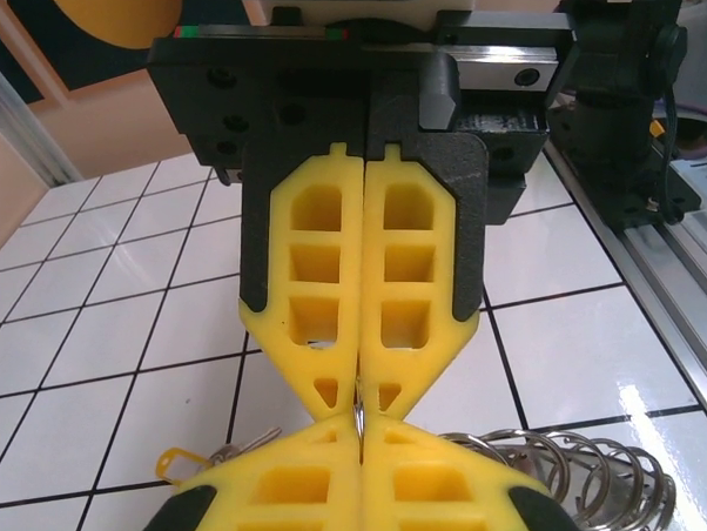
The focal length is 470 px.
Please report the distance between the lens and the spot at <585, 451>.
25.6 cm
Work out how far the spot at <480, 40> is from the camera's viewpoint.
11.2 cm
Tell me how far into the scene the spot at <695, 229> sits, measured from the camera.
35.2 cm
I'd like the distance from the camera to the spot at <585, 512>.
23.4 cm
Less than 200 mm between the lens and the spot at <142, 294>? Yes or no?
no
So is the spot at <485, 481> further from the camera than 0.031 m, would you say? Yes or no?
yes
